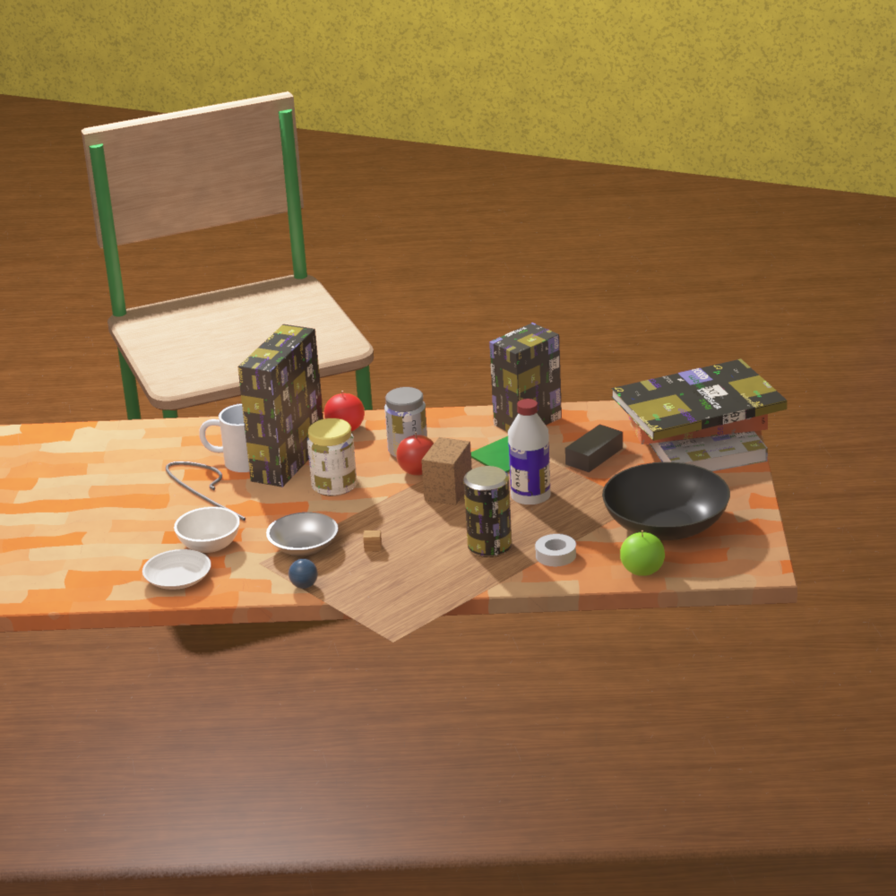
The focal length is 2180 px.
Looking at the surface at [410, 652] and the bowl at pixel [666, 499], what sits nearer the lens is the bowl at pixel [666, 499].
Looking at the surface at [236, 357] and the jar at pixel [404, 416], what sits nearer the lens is the jar at pixel [404, 416].
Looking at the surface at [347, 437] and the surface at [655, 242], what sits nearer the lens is the surface at [347, 437].
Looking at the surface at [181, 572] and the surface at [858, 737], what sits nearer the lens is the surface at [181, 572].
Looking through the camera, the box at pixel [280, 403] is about 3.37 m away.
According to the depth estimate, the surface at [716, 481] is 3.28 m from the camera.
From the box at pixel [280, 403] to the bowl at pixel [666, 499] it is 0.61 m.
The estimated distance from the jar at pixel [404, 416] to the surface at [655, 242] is 2.33 m.
